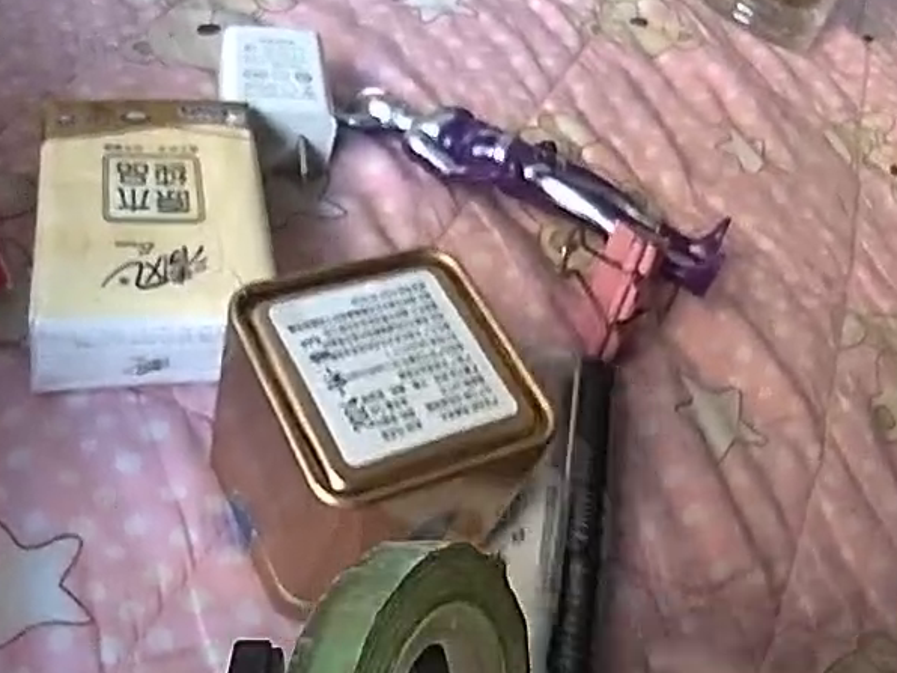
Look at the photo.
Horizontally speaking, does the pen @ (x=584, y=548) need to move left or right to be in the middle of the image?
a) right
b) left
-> b
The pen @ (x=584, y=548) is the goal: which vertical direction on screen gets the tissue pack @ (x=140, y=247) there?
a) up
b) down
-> b
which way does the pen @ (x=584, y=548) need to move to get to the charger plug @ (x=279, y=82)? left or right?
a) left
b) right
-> a
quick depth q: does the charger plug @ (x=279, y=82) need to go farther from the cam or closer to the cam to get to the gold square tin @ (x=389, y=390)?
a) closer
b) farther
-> a
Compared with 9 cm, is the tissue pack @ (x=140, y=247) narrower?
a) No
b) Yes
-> b
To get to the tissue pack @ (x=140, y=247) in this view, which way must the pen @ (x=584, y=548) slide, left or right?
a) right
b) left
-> b
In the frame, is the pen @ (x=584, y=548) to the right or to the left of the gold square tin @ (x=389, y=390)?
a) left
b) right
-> b
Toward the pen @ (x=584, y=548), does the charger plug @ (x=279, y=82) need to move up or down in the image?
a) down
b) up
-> a
